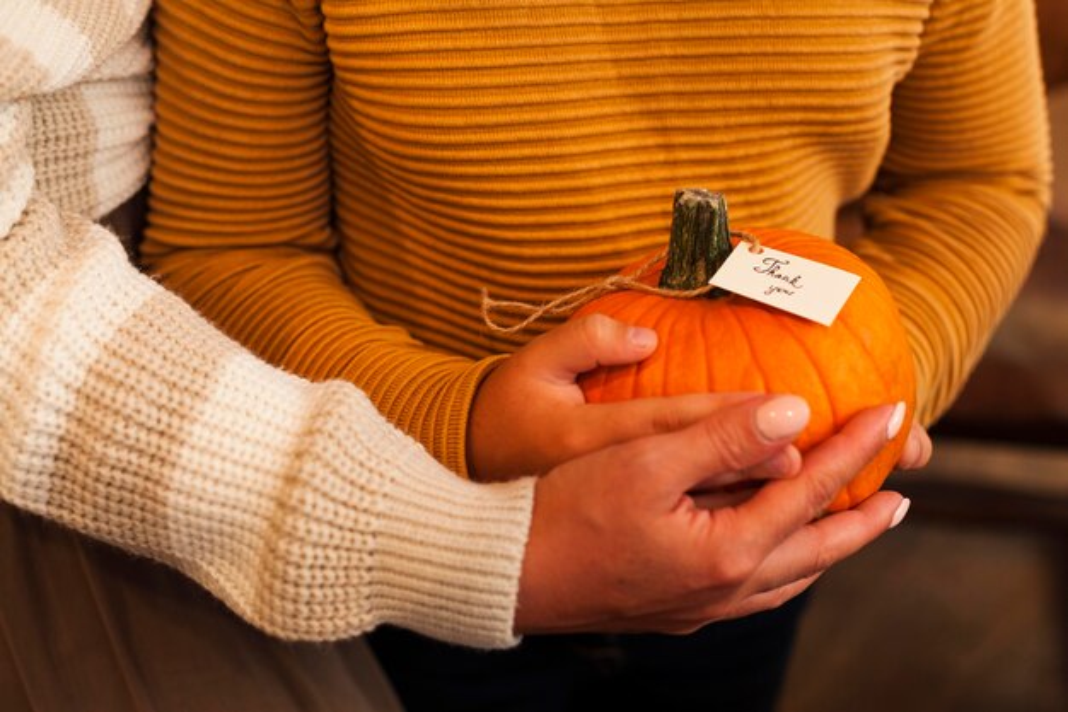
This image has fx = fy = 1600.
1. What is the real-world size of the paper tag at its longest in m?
0.056
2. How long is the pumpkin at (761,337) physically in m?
0.139
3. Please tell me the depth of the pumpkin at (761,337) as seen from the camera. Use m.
0.682
